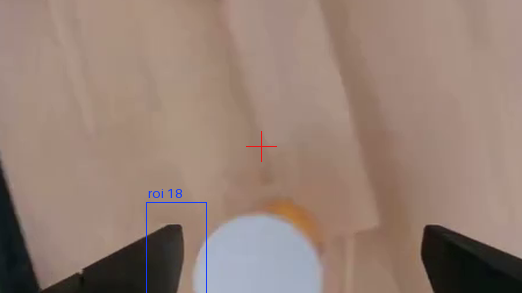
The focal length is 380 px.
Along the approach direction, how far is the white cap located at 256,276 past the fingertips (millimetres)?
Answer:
Approx. 11 mm
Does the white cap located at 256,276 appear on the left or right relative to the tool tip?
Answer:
Left
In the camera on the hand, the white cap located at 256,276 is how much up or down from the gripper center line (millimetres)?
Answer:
Down 21 mm
